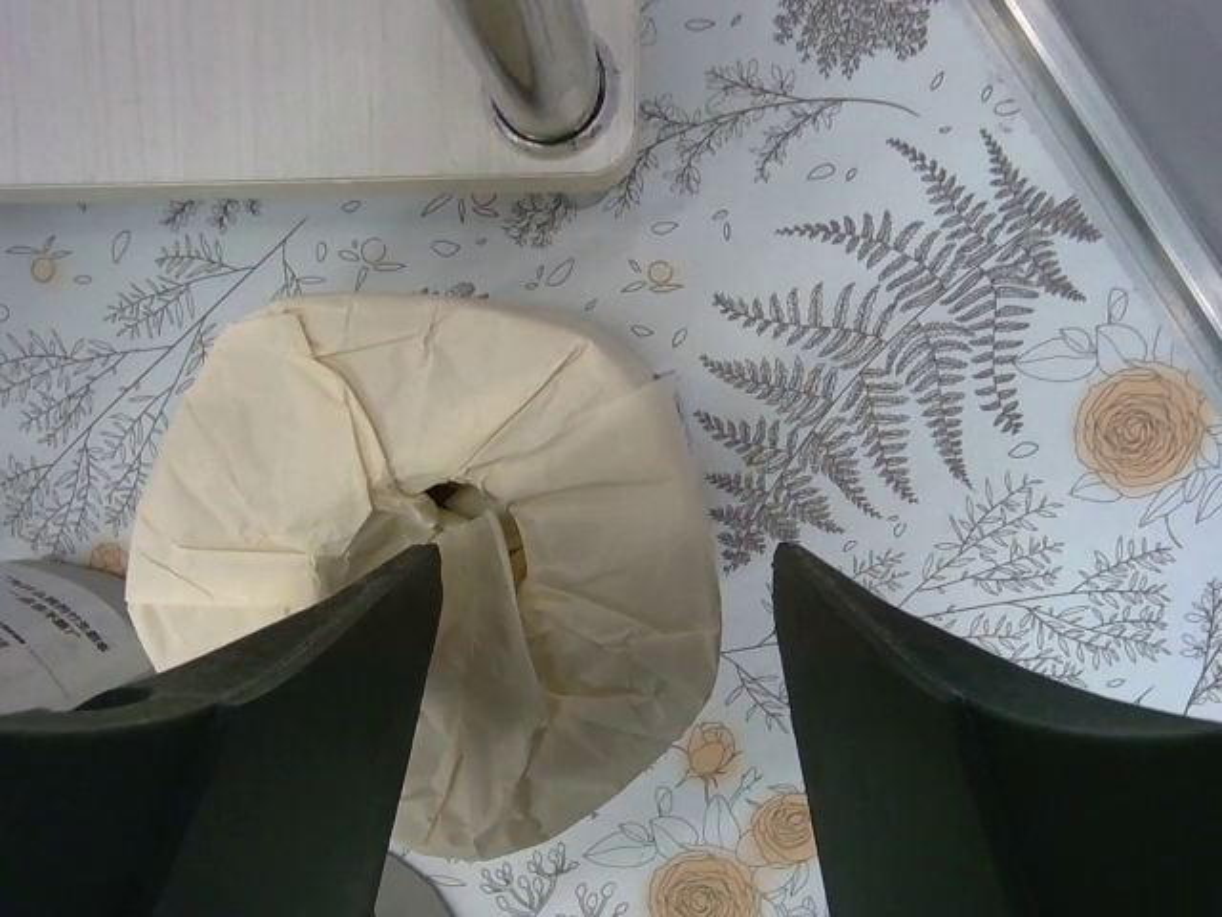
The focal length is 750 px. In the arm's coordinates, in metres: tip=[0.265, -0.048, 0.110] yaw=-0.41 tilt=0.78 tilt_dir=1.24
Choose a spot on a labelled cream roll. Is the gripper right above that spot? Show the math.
Labelled cream roll: at (337, 409)
Spot straight below the gripper: (608, 553)
Error right in the picture ≈ -0.059 m
Error up in the picture ≈ 0.030 m
Picture right, in the arm's axes = (cos(yaw), sin(yaw)) = (cos(-0.41), sin(-0.41)) = (0.917, -0.399)
Picture up, in the arm's axes = (-sin(yaw), cos(yaw)) = (0.399, 0.917)
Move = error right · picture right + error up · picture up = -0.059 · (0.917, -0.399) + 0.030 · (0.399, 0.917) = (-0.042, 0.051) m
Target = tip + move = (0.265, -0.048) + (-0.042, 0.051) = (0.223, 0.003) m
Length of the move = √((-0.042)² + 0.051²) = 0.066 m
Lined up (within 0.02 m)? 0.066 ≥ 0.02, so no
